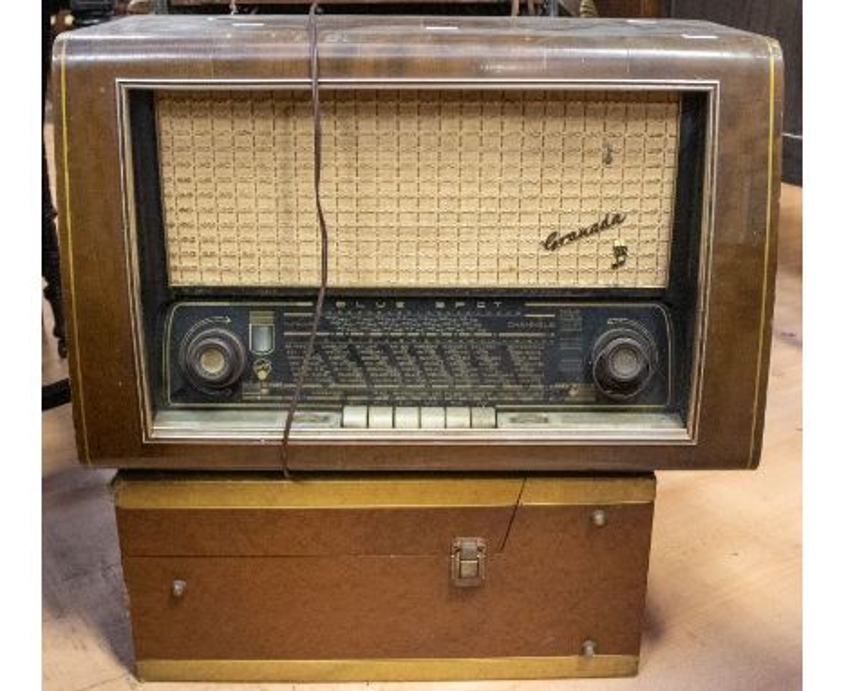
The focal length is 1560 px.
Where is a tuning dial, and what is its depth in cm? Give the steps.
Location: (622, 362)
Endpoints: (615, 398), (631, 328)
Apparent span = sqrt((631 - 615)^2 + (398 - 328)^2) = 72 px
Physical span: about 5.9 cm
Depth = focal length * physical span / apparent span = 1560 * 5.9 / 72 = 127.8 cm
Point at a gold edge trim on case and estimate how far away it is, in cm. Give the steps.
Location: (375, 492)
Endpoints: (114, 492), (651, 492)
Apparent span = 651 - 114 = 537 px
Physical span: about 44.8 cm
Depth = focal length * physical span / apparent span = 1560 * 44.8 / 537 = 130.1 cm
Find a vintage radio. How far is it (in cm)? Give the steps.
Location: (440, 243)
Endpoints: (65, 237), (770, 248)
Apparent span = sqrt((770 - 65)^2 + (248 - 237)^2) = 705 px
Physical span: about 56.7 cm
Depth = focal length * physical span / apparent span = 1560 * 56.7 / 705 = 125.5 cm
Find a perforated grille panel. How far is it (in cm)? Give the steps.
Location: (422, 189)
Endpoints: (161, 189), (671, 189)
Apparent span = 671 - 161 = 510 px
Physical span: about 40.9 cm
Depth = focal length * physical span / apparent span = 1560 * 40.9 / 510 = 125.1 cm
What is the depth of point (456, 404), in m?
1.292
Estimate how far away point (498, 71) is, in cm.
119.4
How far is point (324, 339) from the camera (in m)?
1.279
